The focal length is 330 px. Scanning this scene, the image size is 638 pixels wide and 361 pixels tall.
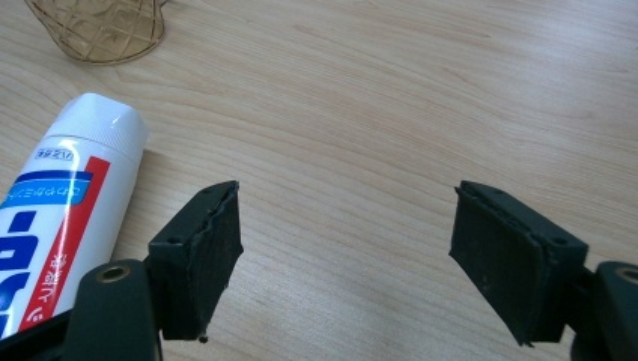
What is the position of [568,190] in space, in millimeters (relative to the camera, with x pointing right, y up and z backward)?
(134, -5, -174)

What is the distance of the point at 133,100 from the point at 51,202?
0.098 m

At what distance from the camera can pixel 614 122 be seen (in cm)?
20.4

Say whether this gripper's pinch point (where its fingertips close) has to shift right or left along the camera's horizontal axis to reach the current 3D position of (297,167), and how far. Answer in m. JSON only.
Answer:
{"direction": "left", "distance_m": 0.020}

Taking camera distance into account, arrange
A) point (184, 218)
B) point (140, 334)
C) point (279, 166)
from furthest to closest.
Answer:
point (279, 166) → point (184, 218) → point (140, 334)

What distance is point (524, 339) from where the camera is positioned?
70 mm

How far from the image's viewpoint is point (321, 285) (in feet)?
0.466

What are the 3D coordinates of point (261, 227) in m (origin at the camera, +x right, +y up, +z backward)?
(-0.027, -0.023, -0.156)

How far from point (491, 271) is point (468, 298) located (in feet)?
0.230

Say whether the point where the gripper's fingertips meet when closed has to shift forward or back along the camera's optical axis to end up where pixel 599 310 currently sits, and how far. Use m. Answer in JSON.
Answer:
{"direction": "back", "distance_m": 0.054}

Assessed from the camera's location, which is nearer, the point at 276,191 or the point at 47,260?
the point at 47,260

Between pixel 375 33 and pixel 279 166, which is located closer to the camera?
pixel 279 166

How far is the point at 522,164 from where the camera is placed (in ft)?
0.599

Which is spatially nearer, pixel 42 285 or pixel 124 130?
pixel 42 285

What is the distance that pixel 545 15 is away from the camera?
0.273m

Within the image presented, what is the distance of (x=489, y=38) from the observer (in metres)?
0.251

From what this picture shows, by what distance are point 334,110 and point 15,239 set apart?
158mm

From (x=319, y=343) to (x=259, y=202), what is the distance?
0.070 metres

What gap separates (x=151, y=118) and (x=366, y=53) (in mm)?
150

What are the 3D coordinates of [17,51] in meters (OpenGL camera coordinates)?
(-0.204, 0.087, -0.221)

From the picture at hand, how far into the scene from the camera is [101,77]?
0.210 metres

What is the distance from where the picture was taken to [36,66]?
21.3 cm

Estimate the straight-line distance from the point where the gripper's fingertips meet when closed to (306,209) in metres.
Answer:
0.053

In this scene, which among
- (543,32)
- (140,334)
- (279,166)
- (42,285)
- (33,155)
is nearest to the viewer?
(140,334)

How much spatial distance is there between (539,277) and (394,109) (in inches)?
5.99

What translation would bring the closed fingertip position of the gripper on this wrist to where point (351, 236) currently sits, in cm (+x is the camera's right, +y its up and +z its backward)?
(0.7, -2.0, -4.3)

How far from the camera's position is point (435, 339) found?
132 mm
